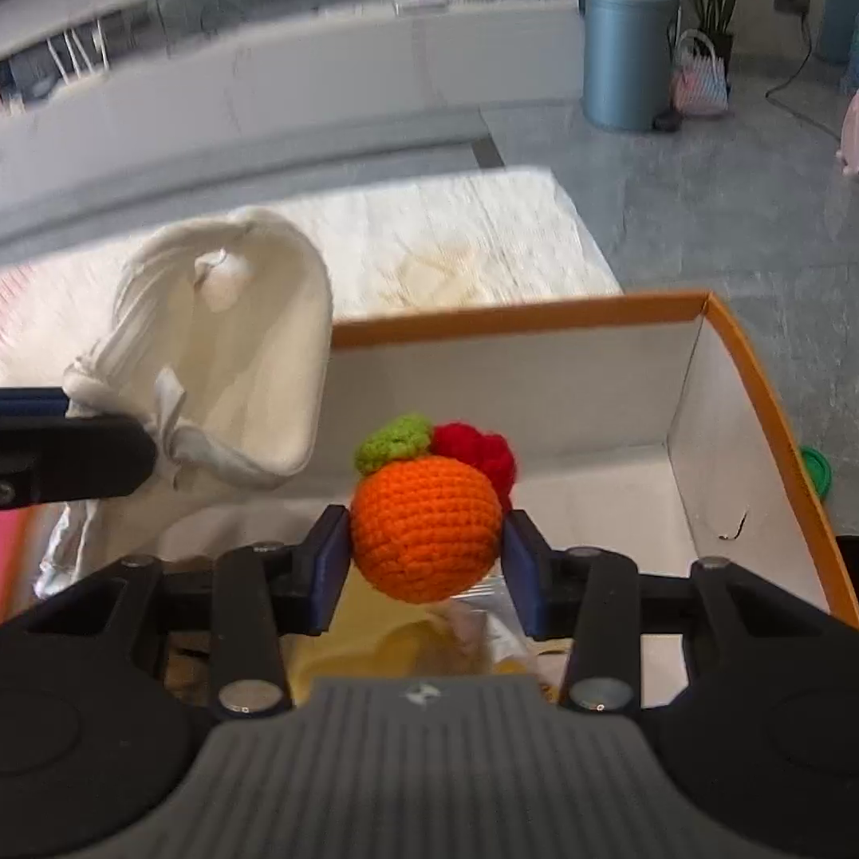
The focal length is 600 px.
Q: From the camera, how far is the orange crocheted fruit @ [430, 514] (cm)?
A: 12.1
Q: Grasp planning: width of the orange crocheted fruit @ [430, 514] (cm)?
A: 3.1
